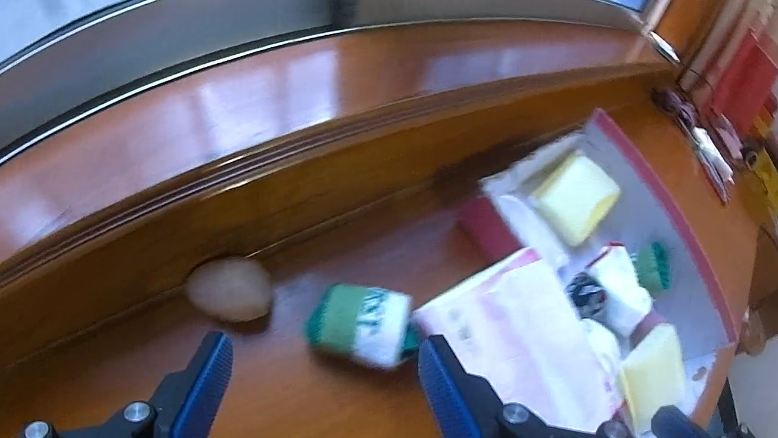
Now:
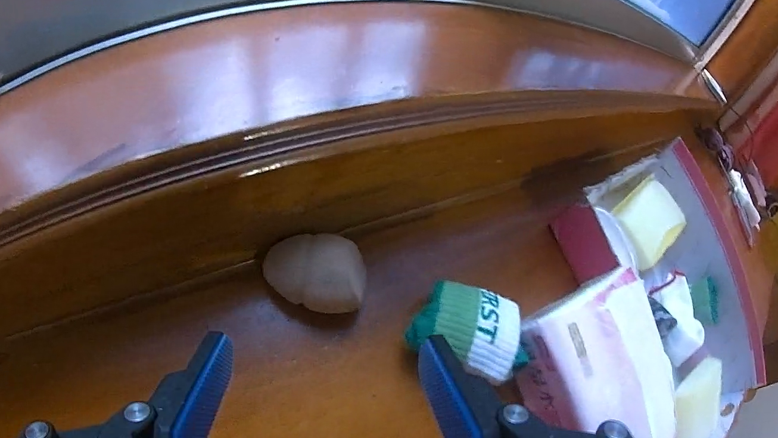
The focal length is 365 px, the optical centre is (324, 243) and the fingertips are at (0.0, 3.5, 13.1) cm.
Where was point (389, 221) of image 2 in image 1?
[296, 238]
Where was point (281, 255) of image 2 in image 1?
[199, 279]
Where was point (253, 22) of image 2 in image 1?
[192, 81]
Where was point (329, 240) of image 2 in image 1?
[235, 262]
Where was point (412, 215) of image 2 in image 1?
[316, 229]
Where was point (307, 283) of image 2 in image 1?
[219, 300]
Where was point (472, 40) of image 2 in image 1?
[365, 62]
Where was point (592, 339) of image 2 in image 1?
[480, 323]
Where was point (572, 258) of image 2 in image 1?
[482, 247]
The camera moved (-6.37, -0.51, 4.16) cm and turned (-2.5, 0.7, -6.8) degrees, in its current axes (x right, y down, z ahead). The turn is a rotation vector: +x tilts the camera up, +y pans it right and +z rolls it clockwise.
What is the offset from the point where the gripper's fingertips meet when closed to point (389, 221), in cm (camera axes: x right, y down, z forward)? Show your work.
Match in image 1: (296, 238)
Lens distortion: small
Without the rotation = (296, 238) rotated by (2.5, -0.7, 6.8) degrees = (293, 219)
Disparity in x = 293 - 389 = -96 px
Pixels from centre = 293 - 324 = -31 px
Depth = (focal length * move right - pixels from centre * move ahead) / disparity = (365 * (-6.37) - (-31) * 4.16) / (-96) = (-2325.05 - (-128.96)) / (-96) = -2196.09 / (-96) = 22.9 cm
Right of the camera = (x - centre x) * depth / focal length = (389 - 324) * 22.9 / 365 = 4.1 cm
Down from the camera = (y - centre y) * depth / focal length = (221 - 243) * 22.9 / 365 = -1.4 cm
Offset = (right, down, depth) - fingertips = (4.1, -1.4, 22.9) - (0.0, 3.5, 13.1) = (4.1, -4.9, 9.8) cm
Between the fingers? no
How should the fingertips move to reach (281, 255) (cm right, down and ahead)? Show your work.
Match in image 1: (199, 279)
Lens distortion: too large to triangulate
Depth: about 18.3 cm
Right of the camera = (x - centre x) * depth / focal length = (281 - 324) * 18.3 / 365 = -2.2 cm
Down from the camera = (y - centre y) * depth / focal length = (255 - 243) * 18.3 / 365 = 0.6 cm
Offset = (right, down, depth) - fingertips = (-2.2, 0.6, 18.3) - (0.0, 3.5, 13.1) = (-2.2, -2.9, 5.2) cm
Between the fingers? no
